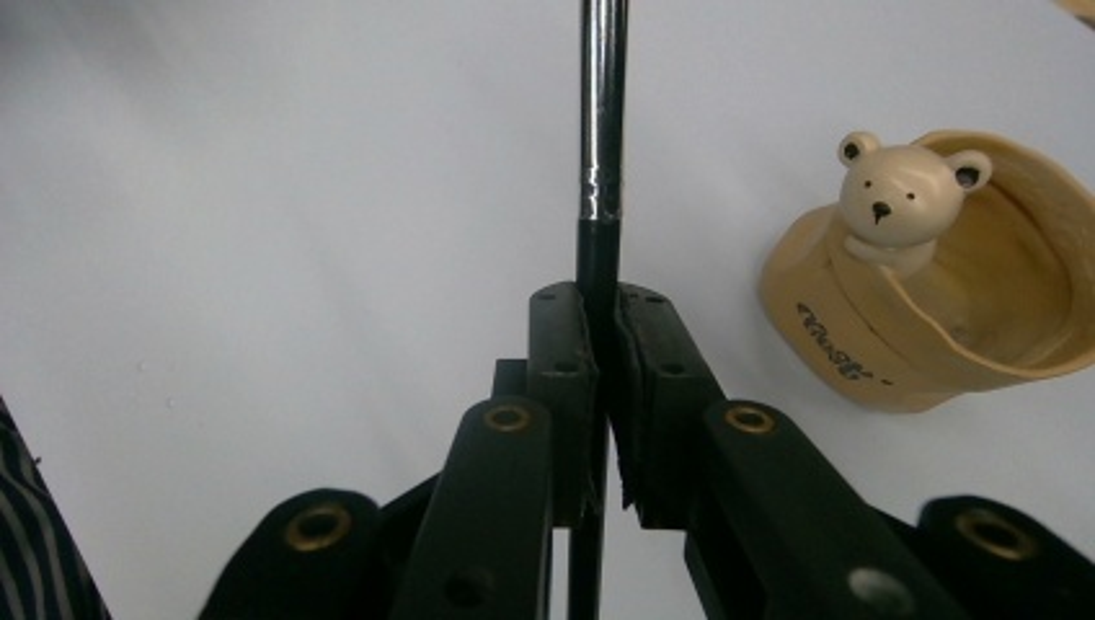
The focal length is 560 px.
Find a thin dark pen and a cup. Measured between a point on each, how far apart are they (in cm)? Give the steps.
Thin dark pen: at (600, 117), depth ≈ 8.6 cm
Cup: at (902, 337), depth ≈ 16.2 cm
Gap in the image plane ≈ 10.2 cm
Depth gap = 16.2 − 8.6 = 7.6 cm
Total distance = √(gap in the image plane² + depth gap²) = √(10.2² + 7.6²) = 12.7 cm
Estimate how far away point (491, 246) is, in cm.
24.9
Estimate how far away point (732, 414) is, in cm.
7.2
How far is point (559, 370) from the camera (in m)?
0.079
